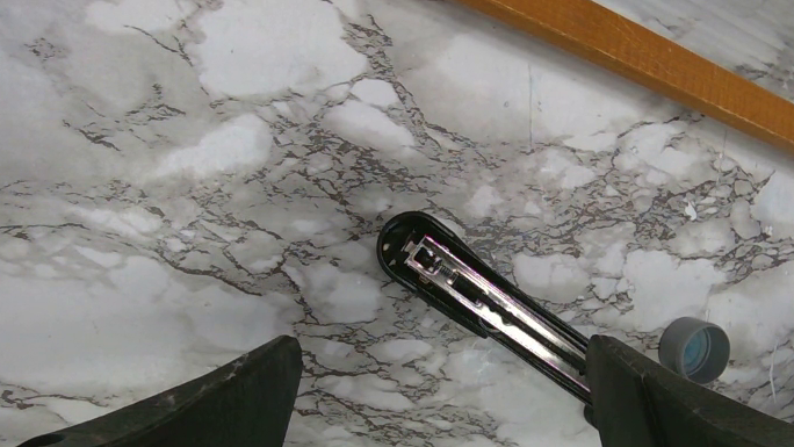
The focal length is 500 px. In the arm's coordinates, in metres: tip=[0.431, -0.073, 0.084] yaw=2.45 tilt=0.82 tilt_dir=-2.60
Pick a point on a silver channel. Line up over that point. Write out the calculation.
Silver channel: at (449, 268)
Where the gripper would land: (397, 311)
Error right in the image ≈ 0.017 m
Error up in the image ≈ 0.019 m
Image right, in the arm's axes = (cos(yaw), sin(yaw)) = (cos(2.45), sin(2.45)) = (-0.770, 0.638)
Image up, in the arm's axes = (-sin(yaw), cos(yaw)) = (-0.638, -0.770)
Move = error right × image right + error up × image up = 0.017 × (-0.770, 0.638) + 0.019 × (-0.638, -0.770) = (-0.025, -0.004) m
Target = tip + move = (0.431, -0.073) + (-0.025, -0.004) = (0.406, -0.077) m
Length of the move = √((-0.025)² + (-0.004)²) = 0.025 m
Lined up before the move (within 0.02 m)? 0.025 ≥ 0.02, so no
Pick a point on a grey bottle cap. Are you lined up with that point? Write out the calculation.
Grey bottle cap: at (692, 352)
Where the gripper would land: (397, 311)
Error right in the image ≈ 0.147 m
Error up in the image ≈ -0.027 m
Image right, in the arm's axes = (cos(yaw), sin(yaw)) = (cos(2.45), sin(2.45)) = (-0.770, 0.638)
Image up, in the arm's axes = (-sin(yaw), cos(yaw)) = (-0.638, -0.770)
Move = error right × image right + error up × image up = 0.147 × (-0.770, 0.638) + (-0.027) × (-0.638, -0.770) = (-0.096, 0.115) m
Target = tip + move = (0.431, -0.073) + (-0.096, 0.115) = (0.335, 0.042) m
Length of the move = √((-0.096)² + 0.115²) = 0.150 m
Lined up (within 0.02 m)? 0.150 ≥ 0.02, so no
